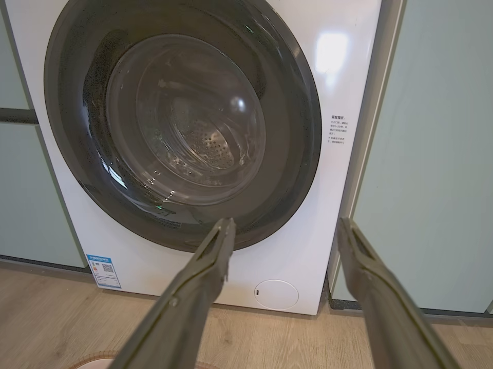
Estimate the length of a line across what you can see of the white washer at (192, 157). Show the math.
True span ≈ 61.0 cm
Edges: (50, 157), (349, 157)
Apparent span = 349 − 50 = 299 px
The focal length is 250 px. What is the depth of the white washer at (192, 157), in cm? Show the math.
Distance from the camera = focal length × true span ÷ apparent span = 250 × 61.0 ÷ 299 = 51.0 cm
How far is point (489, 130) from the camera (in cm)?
45.9
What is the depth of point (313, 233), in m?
0.551
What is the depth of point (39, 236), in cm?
63.3
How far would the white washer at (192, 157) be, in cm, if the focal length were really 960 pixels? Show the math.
Distance from the camera = focal length × true span ÷ apparent span = 960 × 61.0 ÷ 299 = 195.9 cm
